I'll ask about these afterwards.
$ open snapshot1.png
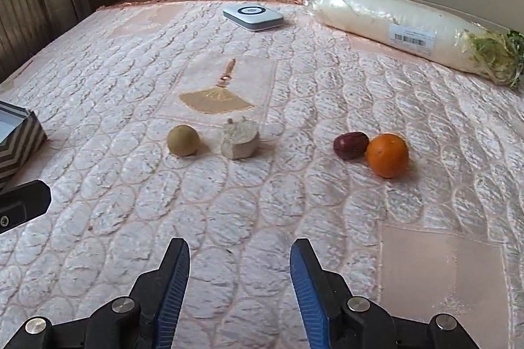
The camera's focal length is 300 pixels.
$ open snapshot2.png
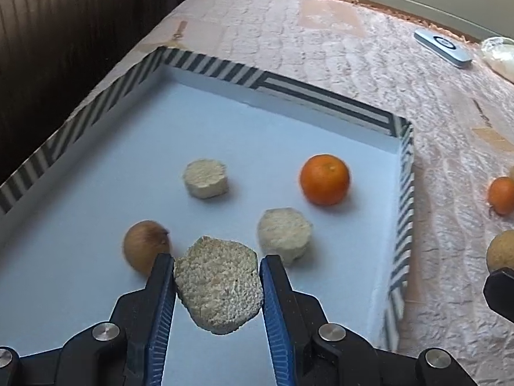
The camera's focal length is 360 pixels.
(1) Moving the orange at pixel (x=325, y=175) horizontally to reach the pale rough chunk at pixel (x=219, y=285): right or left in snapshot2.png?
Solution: Left.
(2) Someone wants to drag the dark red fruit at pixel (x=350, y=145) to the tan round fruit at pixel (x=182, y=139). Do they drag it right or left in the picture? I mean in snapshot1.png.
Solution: Left.
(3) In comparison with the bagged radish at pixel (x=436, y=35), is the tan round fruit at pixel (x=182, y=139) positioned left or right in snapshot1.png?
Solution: Left.
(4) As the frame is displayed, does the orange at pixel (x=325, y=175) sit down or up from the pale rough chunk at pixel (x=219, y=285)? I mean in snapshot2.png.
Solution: Up.
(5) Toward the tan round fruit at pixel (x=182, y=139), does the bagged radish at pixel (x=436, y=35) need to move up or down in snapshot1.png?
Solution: Down.
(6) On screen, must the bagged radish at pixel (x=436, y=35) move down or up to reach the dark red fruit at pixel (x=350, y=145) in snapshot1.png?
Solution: Down.
